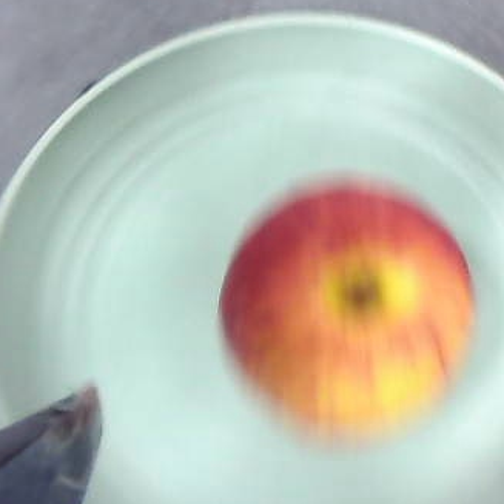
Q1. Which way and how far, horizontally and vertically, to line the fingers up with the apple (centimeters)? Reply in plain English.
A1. 0.1 centimetres right and 0.7 centimetres up to line up with the apple.

